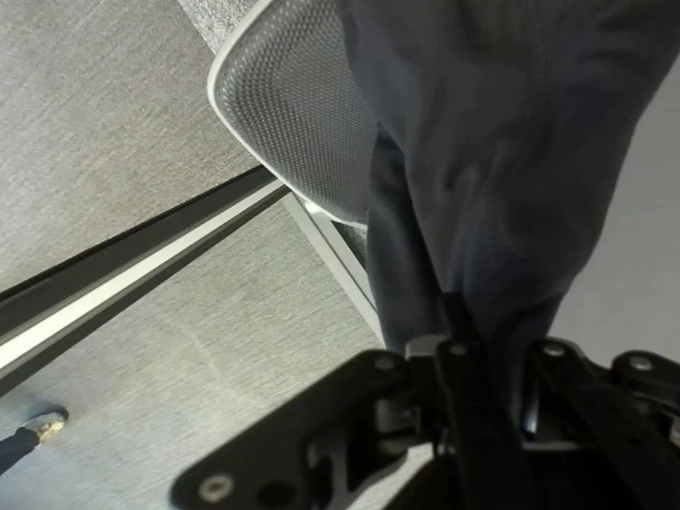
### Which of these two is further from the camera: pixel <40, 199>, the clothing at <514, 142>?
Pixel <40, 199>

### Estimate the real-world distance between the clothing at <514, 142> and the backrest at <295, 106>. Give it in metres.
0.16 m

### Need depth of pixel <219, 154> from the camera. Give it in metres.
1.62 m

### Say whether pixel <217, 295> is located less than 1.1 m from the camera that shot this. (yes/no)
No

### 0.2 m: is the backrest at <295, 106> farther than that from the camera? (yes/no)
Yes

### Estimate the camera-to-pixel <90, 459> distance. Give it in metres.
2.25 m

